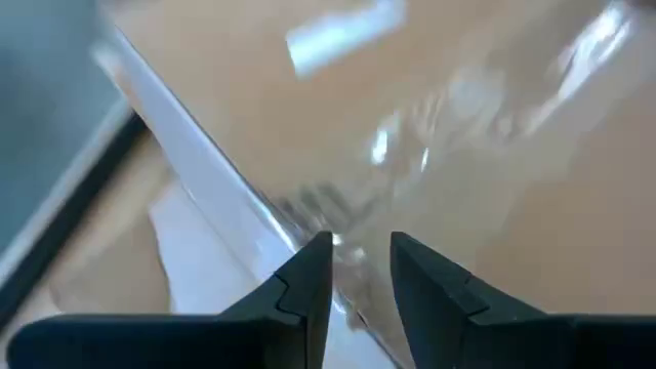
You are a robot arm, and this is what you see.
Is the camera more than 20 centimetres away from point [22, 301]? True or false? True
I'm trying to figure out if point [39, 277] or point [318, 303] is closer to the camera. Which? Answer in a sentence. Point [318, 303] sits closer.
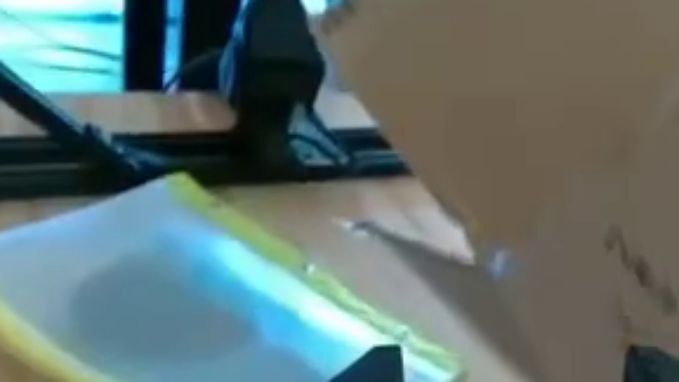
Is the camera more than 92 centimetres away from point [284, 345]? True or false? False
I'm trying to figure out if point [48, 272] or point [430, 201] is closer to the camera. Which? Answer in a sentence. Point [48, 272] sits closer.
